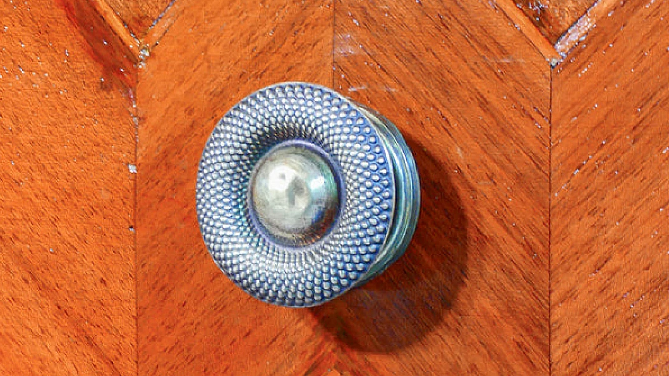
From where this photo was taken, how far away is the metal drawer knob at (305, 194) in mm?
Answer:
170
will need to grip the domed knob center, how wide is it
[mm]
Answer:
14
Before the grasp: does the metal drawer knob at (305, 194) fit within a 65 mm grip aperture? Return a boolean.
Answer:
true
